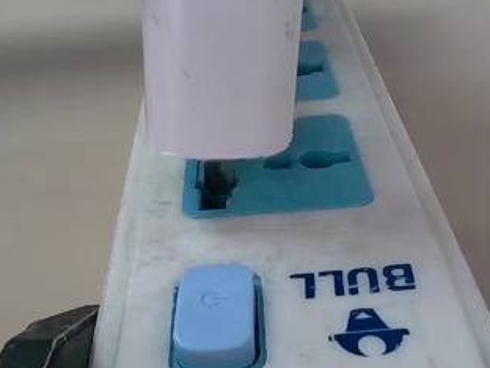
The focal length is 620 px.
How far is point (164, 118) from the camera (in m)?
0.088
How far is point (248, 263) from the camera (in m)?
0.089
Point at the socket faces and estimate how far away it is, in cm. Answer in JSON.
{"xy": [316, 161], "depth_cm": 11.1}
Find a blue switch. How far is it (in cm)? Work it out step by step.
Pixel: (215, 320)
Edge pixels: (173, 320), (261, 320)
Apparent size = 261 - 173 = 88 px
Physical size ~ 1.1 cm
Distance from the camera = focal length * physical size / apparent size = 620 * 1.1 / 88 = 7.8 cm
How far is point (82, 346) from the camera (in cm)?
8.1
